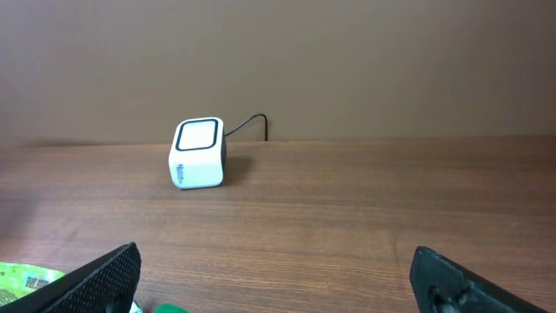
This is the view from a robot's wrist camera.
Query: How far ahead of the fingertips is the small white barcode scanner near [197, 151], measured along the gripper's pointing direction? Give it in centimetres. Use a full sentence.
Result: Only counting the approach direction, the small white barcode scanner near [197, 151] is forward of the fingertip plane by 35.9 centimetres.
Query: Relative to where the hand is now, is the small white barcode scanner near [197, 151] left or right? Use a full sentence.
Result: To bring the tool in line with the small white barcode scanner near [197, 151], nudge it left.
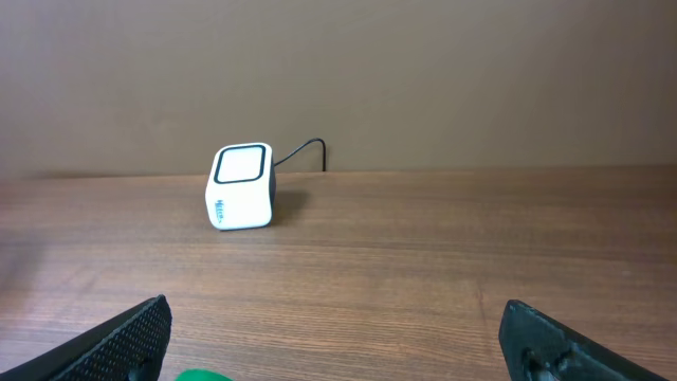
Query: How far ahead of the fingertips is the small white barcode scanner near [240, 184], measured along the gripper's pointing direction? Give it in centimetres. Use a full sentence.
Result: Only counting the approach direction, the small white barcode scanner near [240, 184] is forward of the fingertip plane by 35.9 centimetres.
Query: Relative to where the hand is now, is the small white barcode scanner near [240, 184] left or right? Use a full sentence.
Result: To bring the tool in line with the small white barcode scanner near [240, 184], nudge it left.
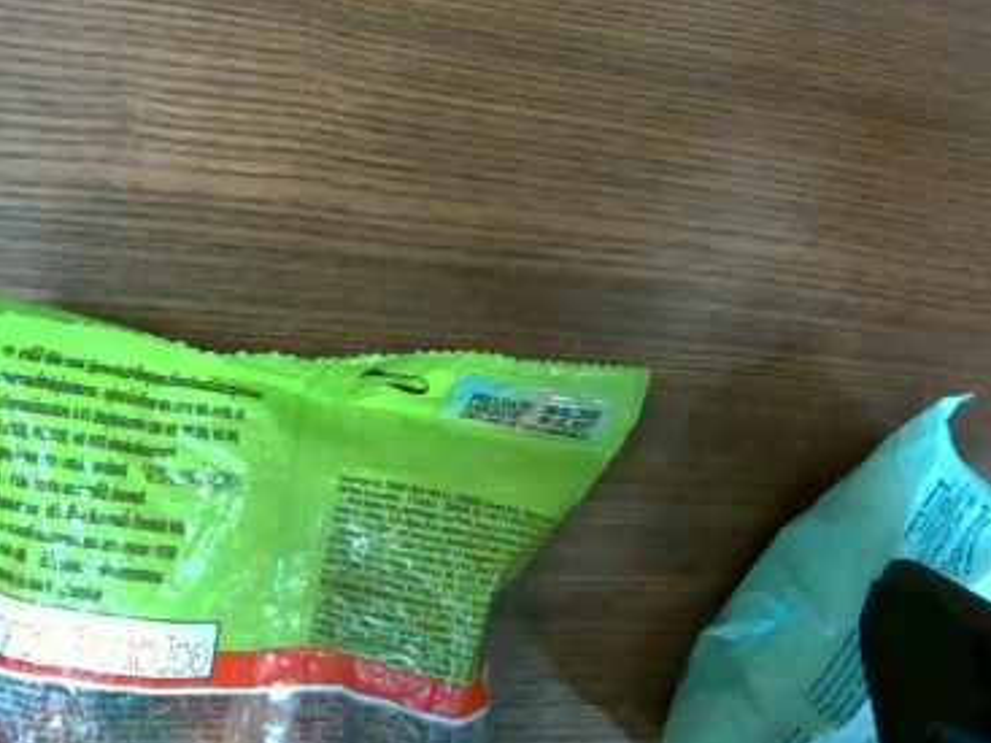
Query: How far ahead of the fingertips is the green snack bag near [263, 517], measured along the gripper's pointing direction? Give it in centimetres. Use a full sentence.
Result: Only counting the approach direction, the green snack bag near [263, 517] is forward of the fingertip plane by 7.1 centimetres.
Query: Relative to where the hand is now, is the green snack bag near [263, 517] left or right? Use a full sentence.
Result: To bring the tool in line with the green snack bag near [263, 517], nudge it left.
